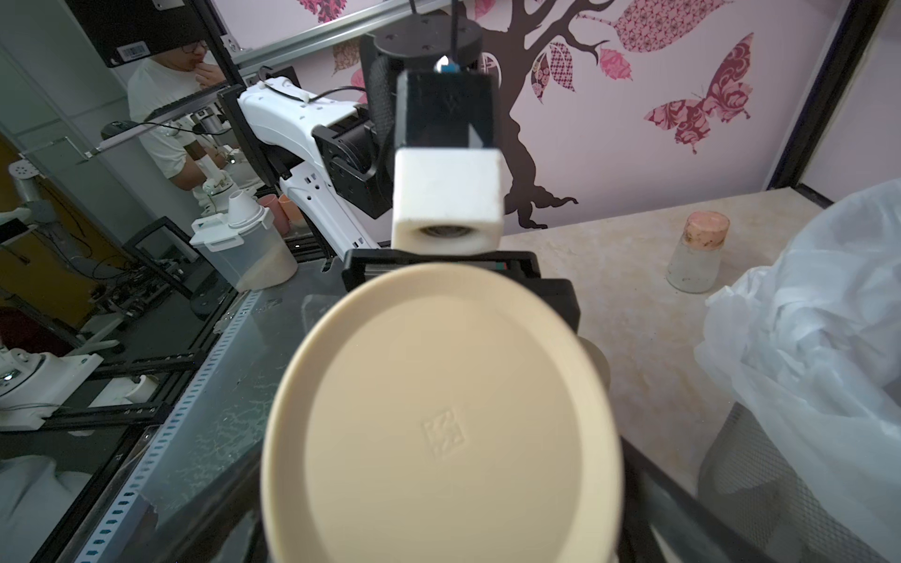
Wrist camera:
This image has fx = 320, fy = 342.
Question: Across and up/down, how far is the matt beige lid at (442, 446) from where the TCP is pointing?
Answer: 0.0 cm right, 2.5 cm up.

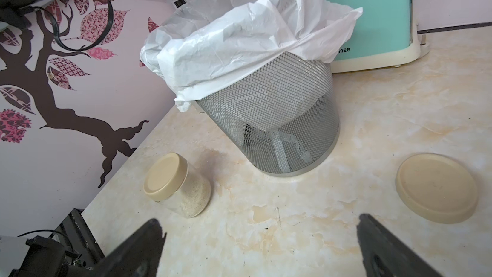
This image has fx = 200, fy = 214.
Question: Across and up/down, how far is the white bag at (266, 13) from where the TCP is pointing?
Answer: 0.4 cm right, 8.3 cm up.

